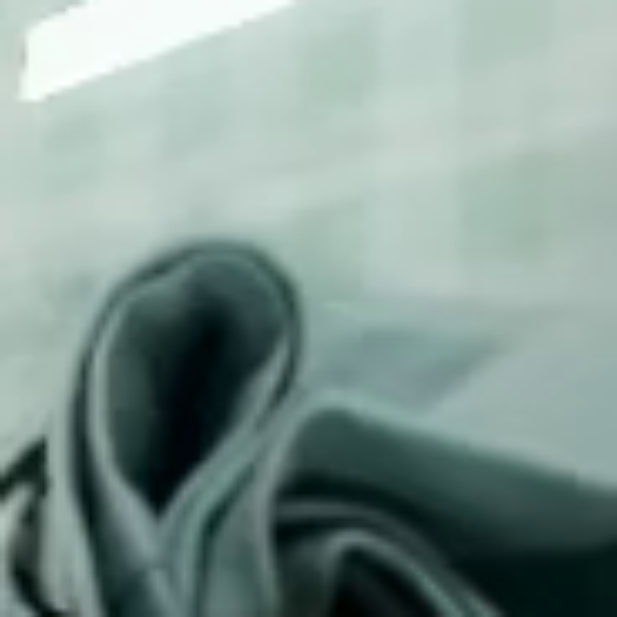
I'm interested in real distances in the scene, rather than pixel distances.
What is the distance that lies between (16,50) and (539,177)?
0.302 meters

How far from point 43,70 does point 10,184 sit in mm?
57

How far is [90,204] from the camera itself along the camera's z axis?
683mm

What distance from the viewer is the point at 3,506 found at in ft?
2.180

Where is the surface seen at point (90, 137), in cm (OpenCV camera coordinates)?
(-9.9, -7.8, 69.4)

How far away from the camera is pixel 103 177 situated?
26.83 inches

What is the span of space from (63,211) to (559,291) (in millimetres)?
255

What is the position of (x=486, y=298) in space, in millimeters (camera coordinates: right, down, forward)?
(62, -3, 549)

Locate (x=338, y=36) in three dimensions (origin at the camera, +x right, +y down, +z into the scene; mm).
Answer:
(12, -108, 620)

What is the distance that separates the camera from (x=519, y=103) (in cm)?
56.2

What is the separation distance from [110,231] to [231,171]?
0.067m

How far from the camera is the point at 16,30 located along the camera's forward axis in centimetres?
74.3

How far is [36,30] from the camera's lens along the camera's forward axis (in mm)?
735

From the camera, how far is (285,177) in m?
0.620

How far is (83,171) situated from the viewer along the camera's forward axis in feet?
2.266

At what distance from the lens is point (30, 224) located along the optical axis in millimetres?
703
